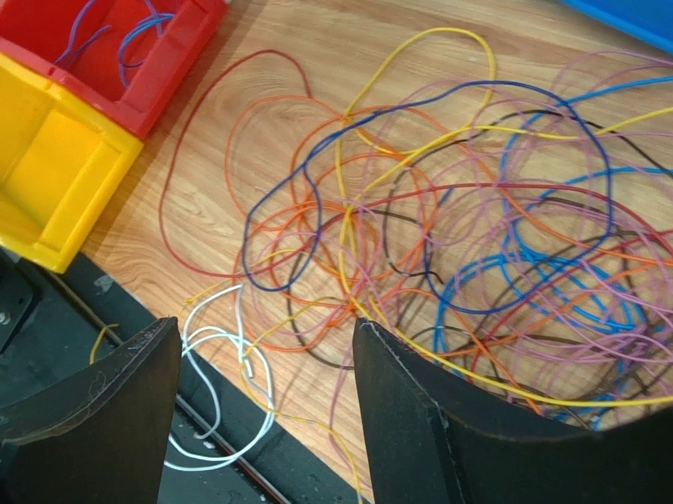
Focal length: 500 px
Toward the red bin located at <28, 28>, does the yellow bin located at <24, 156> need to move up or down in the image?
up
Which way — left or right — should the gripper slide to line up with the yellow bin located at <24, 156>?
left
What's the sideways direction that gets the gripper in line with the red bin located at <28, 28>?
left
